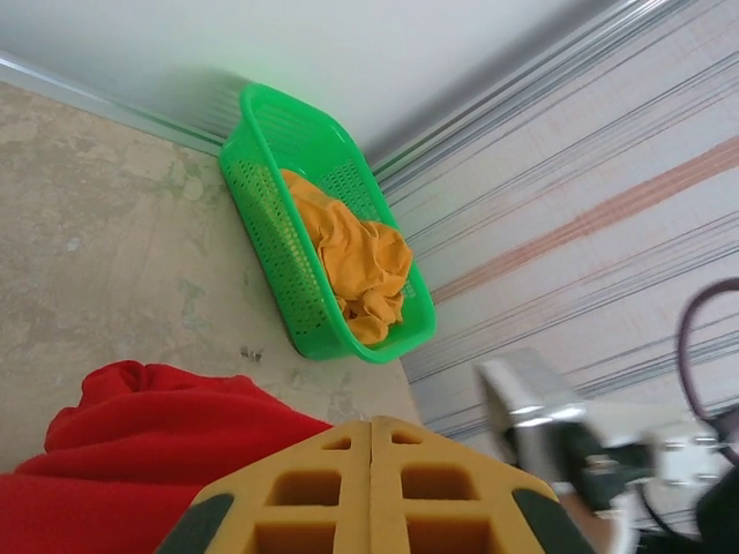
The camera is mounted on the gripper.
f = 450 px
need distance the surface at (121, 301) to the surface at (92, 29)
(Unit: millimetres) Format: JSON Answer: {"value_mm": 307}
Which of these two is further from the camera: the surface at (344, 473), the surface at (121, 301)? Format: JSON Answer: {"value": "surface at (121, 301)"}
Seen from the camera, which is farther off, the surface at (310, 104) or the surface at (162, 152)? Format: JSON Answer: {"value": "surface at (310, 104)"}
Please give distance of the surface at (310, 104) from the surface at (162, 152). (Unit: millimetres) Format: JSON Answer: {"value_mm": 273}
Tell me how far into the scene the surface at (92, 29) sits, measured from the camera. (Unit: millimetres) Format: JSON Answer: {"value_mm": 472}
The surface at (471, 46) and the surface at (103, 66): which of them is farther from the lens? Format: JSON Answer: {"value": "surface at (471, 46)"}
